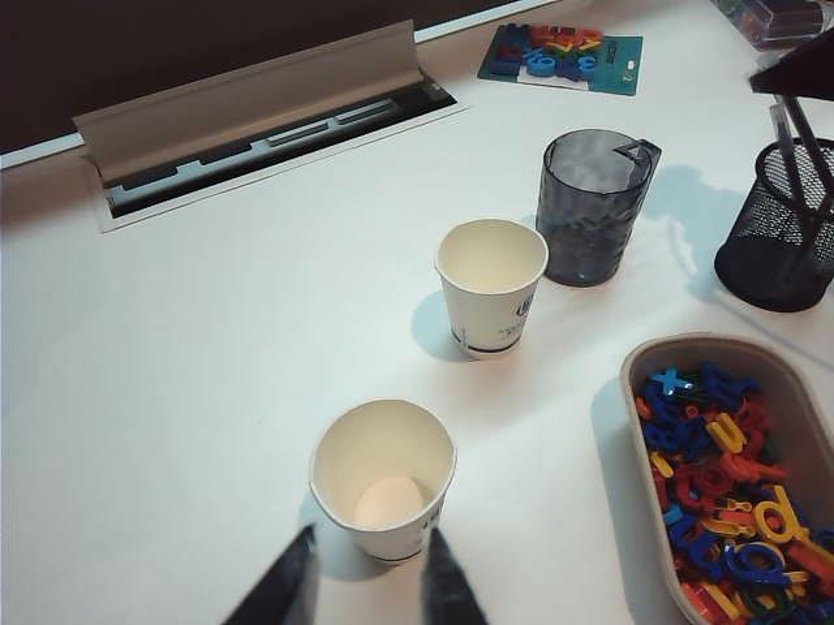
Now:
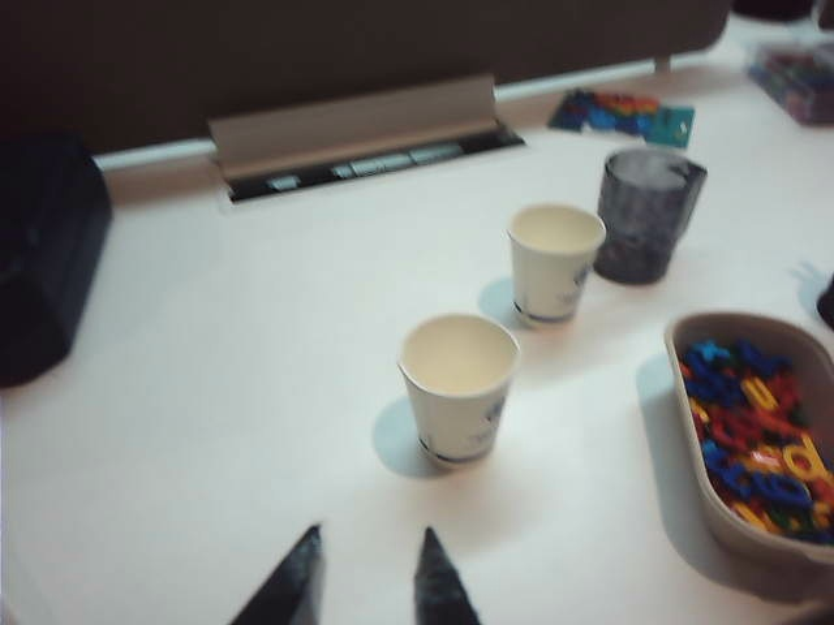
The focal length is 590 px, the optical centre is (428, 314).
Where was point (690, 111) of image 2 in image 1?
[637, 41]
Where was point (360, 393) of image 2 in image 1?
[283, 469]
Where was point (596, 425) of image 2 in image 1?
[550, 481]
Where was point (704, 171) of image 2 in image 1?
[656, 149]
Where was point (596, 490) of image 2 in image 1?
[554, 569]
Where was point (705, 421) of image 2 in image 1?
[668, 476]
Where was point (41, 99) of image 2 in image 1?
out of view
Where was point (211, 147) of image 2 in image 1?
[83, 142]
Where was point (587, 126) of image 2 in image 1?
[523, 72]
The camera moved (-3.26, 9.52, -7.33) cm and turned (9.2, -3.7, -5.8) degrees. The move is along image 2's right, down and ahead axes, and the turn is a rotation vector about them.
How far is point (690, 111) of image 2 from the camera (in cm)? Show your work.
Same point in image 1: (637, 41)
Lens distortion: small
With the camera's turn undone = (637, 41) rotated by (-9.2, 3.7, 5.8) degrees = (689, 167)
Shift in y = 167 - 111 = 56 px
Pixels from centre = 167 - 314 = -147 px
Depth = (focal length * move down - pixels from centre * move ahead) / shift = (590 * 9.52 - (-147) * (-7.33)) / 56 = (5616.8 - 1077.51) / 56 = 4539.29 / 56 = 81.1 cm
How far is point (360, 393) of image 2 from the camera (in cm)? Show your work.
Same point in image 1: (283, 469)
Lens distortion: small
With the camera's turn undone = (283, 469) rotated by (-9.2, 3.7, 5.8) degrees = (296, 558)
Shift in y = 558 - 393 = 165 px
Pixels from centre = 558 - 314 = 244 px
Depth = (focal length * move down - pixels from centre * move ahead) / shift = (590 * 9.52 - 244 * (-7.33)) / 165 = (5616.8 - (-1788.52)) / 165 = 7405.32 / 165 = 44.9 cm
